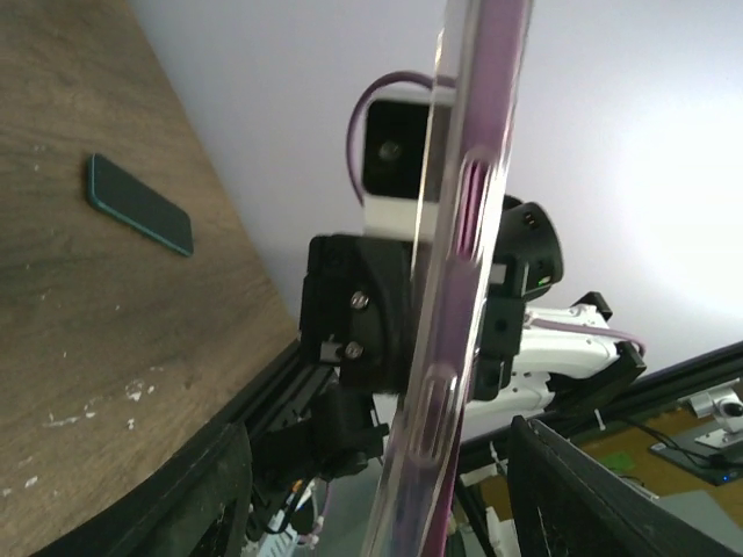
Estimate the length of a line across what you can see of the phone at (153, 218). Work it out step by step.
Physical size ~ 14.6 cm
Edge pixels: (88, 174), (193, 245)
Size in the image = sqrt((193 - 88)**2 + (245 - 174)**2) = 127 px
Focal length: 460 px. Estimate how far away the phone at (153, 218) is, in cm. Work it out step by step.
Depth = focal length * physical size / size in the image = 460 * 14.6 / 127 = 52.9 cm
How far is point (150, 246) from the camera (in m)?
0.51
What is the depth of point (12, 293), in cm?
33.8
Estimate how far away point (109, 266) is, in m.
0.44
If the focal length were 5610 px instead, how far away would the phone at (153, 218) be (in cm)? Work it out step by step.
Depth = focal length * physical size / size in the image = 5610 * 14.6 / 127 = 644.9 cm
